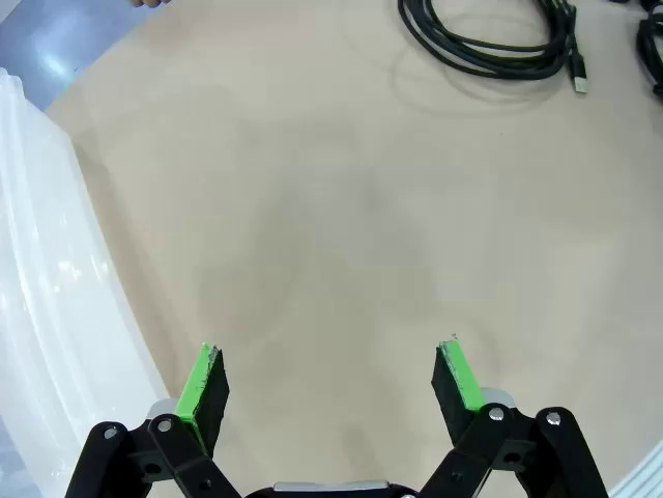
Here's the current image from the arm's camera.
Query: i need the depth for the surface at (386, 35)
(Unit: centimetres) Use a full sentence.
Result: The camera is separated from the surface at (386, 35) by 25.9 cm.
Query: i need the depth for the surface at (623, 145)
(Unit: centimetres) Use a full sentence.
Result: The camera is separated from the surface at (623, 145) by 23.0 cm.
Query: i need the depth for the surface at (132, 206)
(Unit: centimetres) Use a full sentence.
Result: The camera is separated from the surface at (132, 206) by 26.8 cm.
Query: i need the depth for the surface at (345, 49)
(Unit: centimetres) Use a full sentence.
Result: The camera is separated from the surface at (345, 49) by 26.2 cm.
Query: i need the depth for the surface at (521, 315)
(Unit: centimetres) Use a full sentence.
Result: The camera is separated from the surface at (521, 315) by 22.8 cm.
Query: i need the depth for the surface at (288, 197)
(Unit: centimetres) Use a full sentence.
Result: The camera is separated from the surface at (288, 197) by 25.4 cm.
